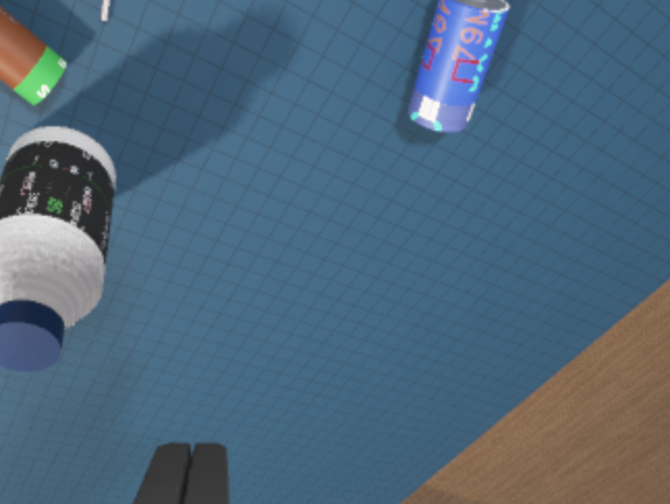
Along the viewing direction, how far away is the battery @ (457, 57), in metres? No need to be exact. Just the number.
0.31
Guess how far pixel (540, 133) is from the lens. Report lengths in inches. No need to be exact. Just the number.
15
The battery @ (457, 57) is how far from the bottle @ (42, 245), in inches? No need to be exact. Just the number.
8
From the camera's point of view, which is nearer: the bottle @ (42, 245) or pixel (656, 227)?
bottle @ (42, 245)
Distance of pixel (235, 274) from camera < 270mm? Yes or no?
no
